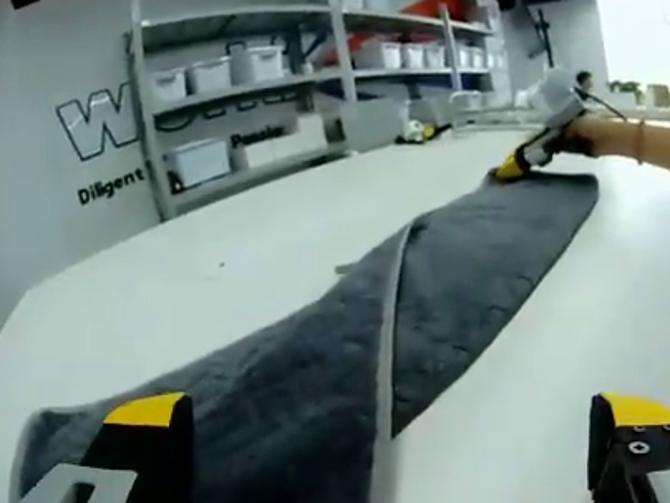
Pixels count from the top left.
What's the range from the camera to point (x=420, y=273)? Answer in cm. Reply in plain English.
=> The distance from the camera to point (x=420, y=273) is 30.5cm.
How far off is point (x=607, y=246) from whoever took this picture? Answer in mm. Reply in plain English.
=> The z-distance from the camera to point (x=607, y=246) is 268mm.
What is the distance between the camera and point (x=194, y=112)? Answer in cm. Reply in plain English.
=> The camera sees point (x=194, y=112) at a depth of 243.2cm.
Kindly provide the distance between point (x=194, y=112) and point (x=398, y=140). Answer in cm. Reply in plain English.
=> Measured point to point, point (x=194, y=112) and point (x=398, y=140) are 182.3cm apart.
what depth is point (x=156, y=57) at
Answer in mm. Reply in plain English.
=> Point (x=156, y=57) lies at roughly 2145mm from the camera.
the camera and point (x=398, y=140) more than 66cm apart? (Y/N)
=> Y
